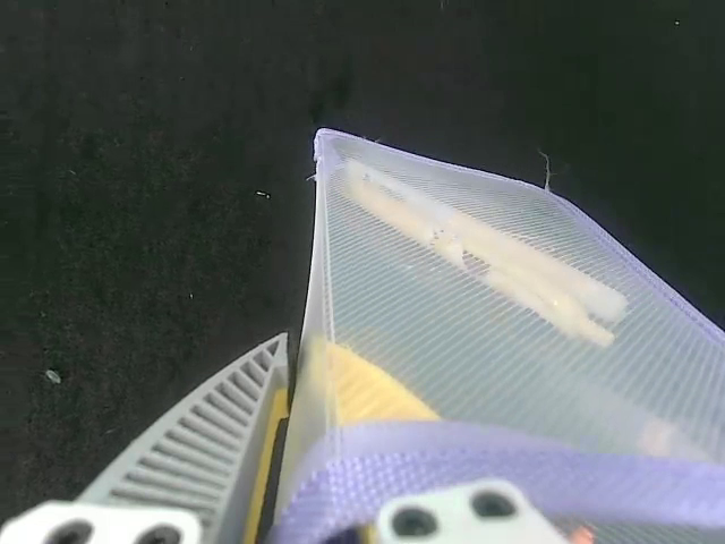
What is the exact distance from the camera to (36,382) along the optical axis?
24.5 cm

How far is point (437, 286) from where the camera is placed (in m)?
0.23

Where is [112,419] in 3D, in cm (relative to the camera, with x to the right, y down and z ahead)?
(-11.6, 7.5, 25.2)

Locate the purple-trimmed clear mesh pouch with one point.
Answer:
[476, 329]

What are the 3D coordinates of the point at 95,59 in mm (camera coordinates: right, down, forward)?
(-117, -94, 237)

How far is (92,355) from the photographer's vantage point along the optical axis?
24.9cm

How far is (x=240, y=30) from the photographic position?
0.24 meters

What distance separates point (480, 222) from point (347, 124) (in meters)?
0.08

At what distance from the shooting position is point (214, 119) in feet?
0.81

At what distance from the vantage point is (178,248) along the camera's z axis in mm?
250

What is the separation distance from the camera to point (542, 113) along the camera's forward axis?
261 mm

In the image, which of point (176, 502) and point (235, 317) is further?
point (235, 317)

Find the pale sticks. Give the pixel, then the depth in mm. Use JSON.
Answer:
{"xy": [487, 255], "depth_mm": 242}

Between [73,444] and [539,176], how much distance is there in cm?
26.8

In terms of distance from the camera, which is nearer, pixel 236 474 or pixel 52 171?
pixel 236 474

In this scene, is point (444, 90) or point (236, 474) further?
point (444, 90)

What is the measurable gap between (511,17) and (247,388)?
229mm

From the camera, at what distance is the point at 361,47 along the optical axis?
0.814 ft

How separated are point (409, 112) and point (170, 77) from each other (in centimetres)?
11.4
